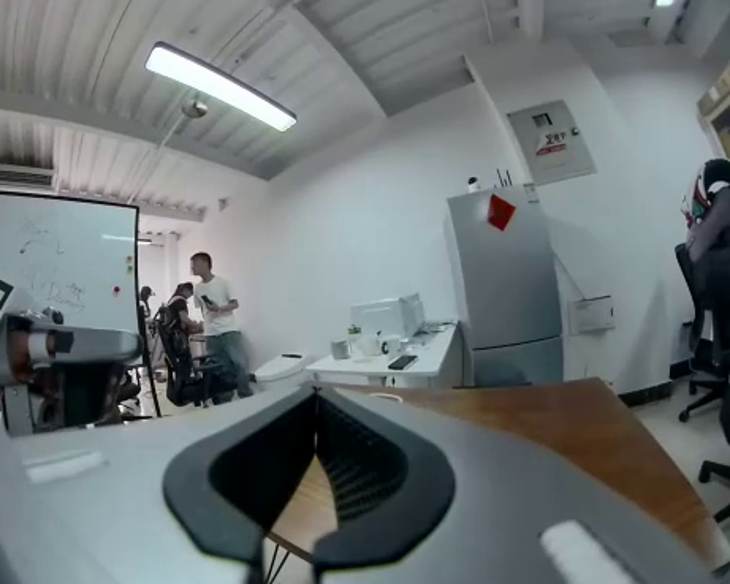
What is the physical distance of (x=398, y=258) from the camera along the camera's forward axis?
2065mm

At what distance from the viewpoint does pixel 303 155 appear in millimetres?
2531

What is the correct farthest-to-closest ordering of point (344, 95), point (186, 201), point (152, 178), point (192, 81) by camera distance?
point (186, 201), point (152, 178), point (344, 95), point (192, 81)

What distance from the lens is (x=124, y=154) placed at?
1563 millimetres

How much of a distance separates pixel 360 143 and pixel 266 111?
3.463ft

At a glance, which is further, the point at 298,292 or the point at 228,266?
the point at 228,266

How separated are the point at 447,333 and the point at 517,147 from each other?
1.375m

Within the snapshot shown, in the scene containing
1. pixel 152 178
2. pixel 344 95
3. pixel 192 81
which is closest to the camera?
pixel 192 81

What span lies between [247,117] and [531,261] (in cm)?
263.8

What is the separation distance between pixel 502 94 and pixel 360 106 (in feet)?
4.406

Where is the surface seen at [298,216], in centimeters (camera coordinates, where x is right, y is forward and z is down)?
(-74.9, 257.4, -87.8)

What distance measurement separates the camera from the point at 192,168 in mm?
2339

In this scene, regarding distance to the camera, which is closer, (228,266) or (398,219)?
(398,219)

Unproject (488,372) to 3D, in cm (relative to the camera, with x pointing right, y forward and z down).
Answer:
(68.3, 125.7, 44.2)

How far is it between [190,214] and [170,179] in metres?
1.217

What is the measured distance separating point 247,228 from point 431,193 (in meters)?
2.481

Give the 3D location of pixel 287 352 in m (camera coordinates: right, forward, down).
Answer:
(-0.911, 2.724, 0.737)

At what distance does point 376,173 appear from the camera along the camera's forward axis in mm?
2126

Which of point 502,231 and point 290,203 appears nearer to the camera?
point 502,231

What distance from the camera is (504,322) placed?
4.039 ft

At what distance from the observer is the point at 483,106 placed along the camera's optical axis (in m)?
1.643

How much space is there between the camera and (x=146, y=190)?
241.3 cm

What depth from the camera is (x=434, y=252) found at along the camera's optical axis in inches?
75.56
